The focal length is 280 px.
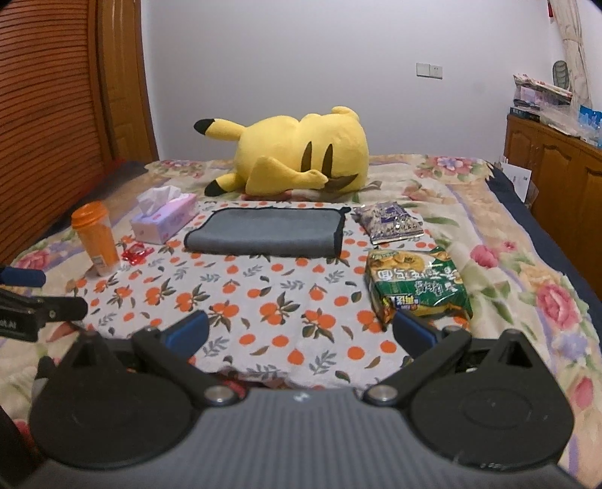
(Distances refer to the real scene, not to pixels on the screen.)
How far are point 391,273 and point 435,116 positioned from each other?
5.329 feet

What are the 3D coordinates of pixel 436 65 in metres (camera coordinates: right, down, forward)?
(0.845, -1.145, 1.336)

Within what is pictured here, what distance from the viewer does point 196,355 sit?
0.316 meters

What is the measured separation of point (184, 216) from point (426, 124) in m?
1.615

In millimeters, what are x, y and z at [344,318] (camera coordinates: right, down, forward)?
(56, 97, 363)

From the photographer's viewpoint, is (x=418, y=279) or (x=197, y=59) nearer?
(x=418, y=279)

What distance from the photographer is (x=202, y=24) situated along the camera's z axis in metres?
1.381

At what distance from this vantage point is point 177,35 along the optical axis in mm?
1431

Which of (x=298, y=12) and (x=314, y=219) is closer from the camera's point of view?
(x=314, y=219)

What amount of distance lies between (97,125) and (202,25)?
47.42 inches

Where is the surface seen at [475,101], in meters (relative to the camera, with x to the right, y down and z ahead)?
(1.136, -0.956, 1.393)

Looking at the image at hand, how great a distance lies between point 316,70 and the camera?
1.511 meters

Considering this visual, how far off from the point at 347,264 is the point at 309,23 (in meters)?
1.669

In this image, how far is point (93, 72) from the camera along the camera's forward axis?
0.699 metres

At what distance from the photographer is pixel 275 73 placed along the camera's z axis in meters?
1.554

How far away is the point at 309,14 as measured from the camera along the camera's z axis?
1299mm

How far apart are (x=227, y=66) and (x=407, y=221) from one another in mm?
1707

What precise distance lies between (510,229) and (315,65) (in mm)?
1500

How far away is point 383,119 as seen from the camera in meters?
1.614

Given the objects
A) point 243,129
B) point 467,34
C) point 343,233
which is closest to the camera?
point 343,233

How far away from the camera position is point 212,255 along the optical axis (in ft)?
1.672

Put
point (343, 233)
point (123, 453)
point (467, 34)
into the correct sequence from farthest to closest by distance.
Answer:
point (467, 34), point (343, 233), point (123, 453)

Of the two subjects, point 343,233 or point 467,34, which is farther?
point 467,34
